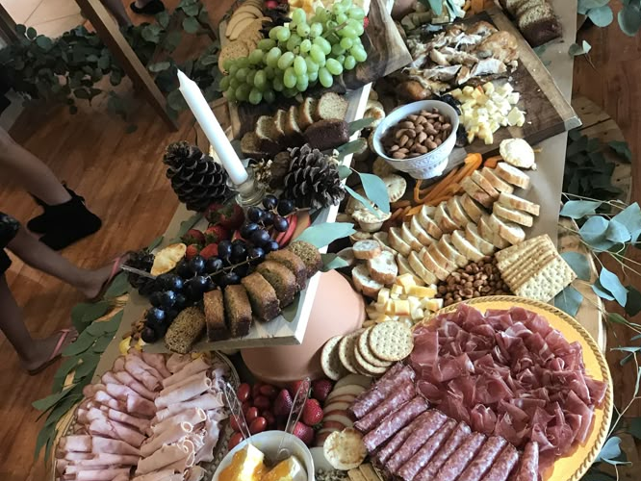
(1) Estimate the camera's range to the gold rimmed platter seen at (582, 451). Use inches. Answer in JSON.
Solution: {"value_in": 46.0}
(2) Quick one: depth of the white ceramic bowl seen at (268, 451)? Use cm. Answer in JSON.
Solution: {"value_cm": 123.8}
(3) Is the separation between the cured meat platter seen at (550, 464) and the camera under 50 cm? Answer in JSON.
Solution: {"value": false}
